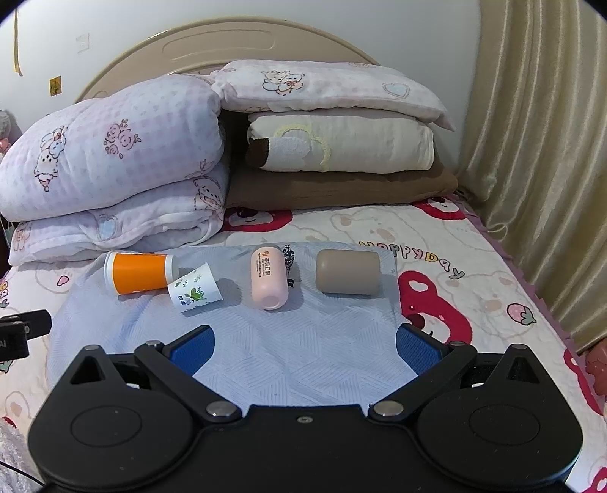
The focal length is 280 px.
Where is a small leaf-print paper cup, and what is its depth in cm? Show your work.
Position in the image: (194, 290)
Endpoints: (186, 274), (200, 306)
Size in pixels = sqrt((200 - 186)**2 + (306 - 274)**2) = 35 px
Real size ~ 5.7 cm
Depth = focal length * real size / size in pixels = 280 * 5.7 / 35 = 45.6 cm
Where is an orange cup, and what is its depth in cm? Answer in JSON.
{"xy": [129, 271], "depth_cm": 43.8}
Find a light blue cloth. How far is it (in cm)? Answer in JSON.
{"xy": [323, 350], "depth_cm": 41.2}
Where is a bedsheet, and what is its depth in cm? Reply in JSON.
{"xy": [460, 290], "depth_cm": 53.9}
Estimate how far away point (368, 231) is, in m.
0.67
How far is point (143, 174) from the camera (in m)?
0.48
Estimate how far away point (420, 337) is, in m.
0.11
